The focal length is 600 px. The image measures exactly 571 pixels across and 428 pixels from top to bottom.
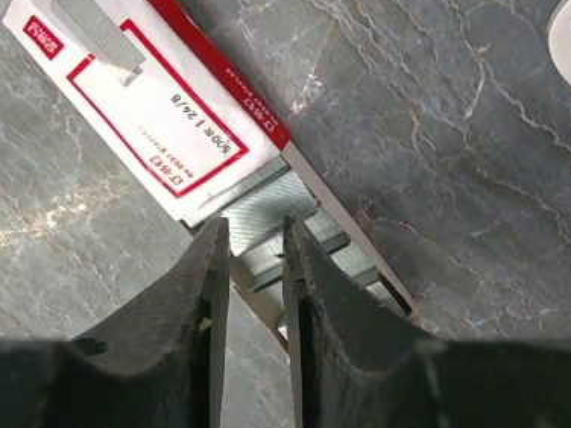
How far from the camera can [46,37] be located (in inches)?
5.36

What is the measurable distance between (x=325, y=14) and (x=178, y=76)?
0.04 metres

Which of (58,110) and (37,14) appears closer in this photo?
(37,14)

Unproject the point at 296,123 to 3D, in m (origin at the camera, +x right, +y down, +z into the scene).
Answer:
(0.003, -0.023, 0.151)

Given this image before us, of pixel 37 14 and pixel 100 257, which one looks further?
pixel 100 257

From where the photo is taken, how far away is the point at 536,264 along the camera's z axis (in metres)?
0.15

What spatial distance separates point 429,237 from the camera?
0.513 feet

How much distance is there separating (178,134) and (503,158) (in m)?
0.08

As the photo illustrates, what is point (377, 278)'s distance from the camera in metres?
0.16

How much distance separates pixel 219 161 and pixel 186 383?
86mm

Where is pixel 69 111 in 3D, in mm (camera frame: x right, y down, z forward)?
(-63, -30, 169)

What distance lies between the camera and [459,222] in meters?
0.15

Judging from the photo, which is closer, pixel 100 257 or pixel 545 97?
pixel 545 97

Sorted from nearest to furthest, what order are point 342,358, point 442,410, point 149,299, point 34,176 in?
point 442,410
point 342,358
point 149,299
point 34,176

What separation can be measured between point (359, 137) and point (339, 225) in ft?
0.08

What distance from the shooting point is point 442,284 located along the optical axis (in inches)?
6.38

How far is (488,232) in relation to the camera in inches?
5.95

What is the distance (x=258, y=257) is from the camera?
16.8 cm

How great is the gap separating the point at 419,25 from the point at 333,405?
0.10 m

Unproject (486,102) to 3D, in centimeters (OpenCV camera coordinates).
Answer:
(4.6, -2.6, 13.6)

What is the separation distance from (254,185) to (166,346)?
0.263ft

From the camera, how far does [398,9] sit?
0.13m

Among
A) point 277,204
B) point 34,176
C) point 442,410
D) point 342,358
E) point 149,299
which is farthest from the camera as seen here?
point 34,176
